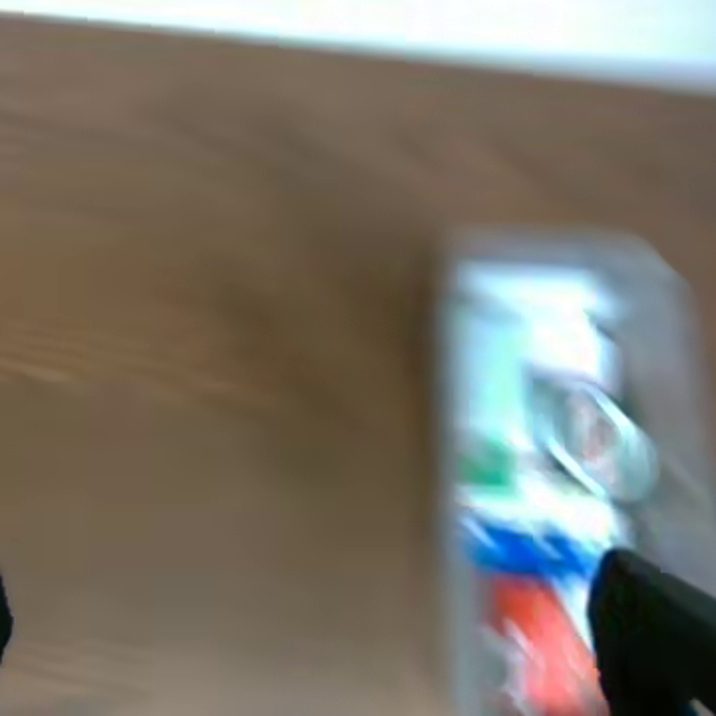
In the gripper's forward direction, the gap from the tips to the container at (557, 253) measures 0.324 metres.
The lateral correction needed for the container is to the right.
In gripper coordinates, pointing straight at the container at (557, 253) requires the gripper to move down.
